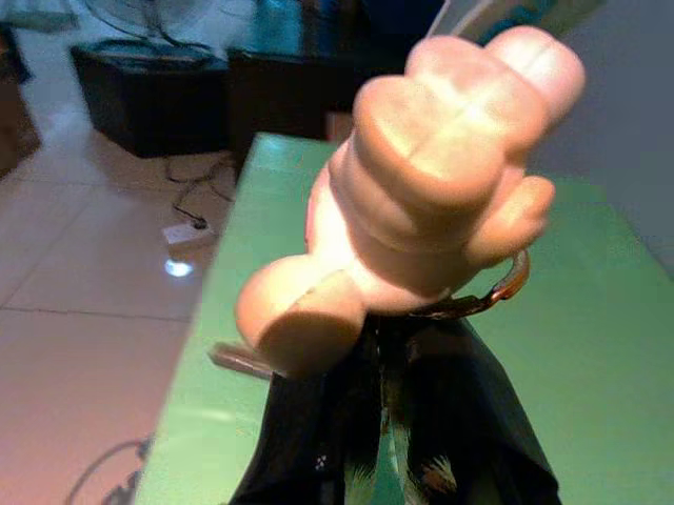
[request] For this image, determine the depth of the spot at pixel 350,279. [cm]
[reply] 6.4
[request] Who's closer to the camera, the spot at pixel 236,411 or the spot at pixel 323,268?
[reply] spot at pixel 323,268
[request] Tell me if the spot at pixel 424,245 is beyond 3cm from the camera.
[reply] Yes
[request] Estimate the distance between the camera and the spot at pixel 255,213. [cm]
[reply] 41.0
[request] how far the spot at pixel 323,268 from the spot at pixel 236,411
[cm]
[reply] 23.0
